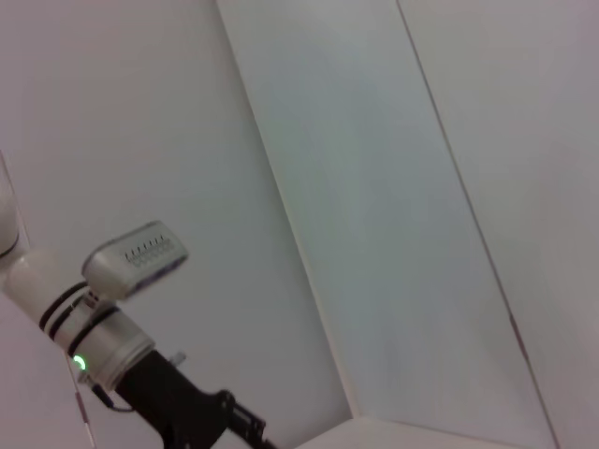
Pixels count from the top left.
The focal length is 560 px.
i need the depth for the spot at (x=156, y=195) 878 millimeters
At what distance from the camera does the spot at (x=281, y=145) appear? 940 millimeters
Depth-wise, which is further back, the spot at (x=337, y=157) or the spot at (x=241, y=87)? The spot at (x=241, y=87)
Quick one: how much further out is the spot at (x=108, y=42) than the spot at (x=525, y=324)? 260 millimeters
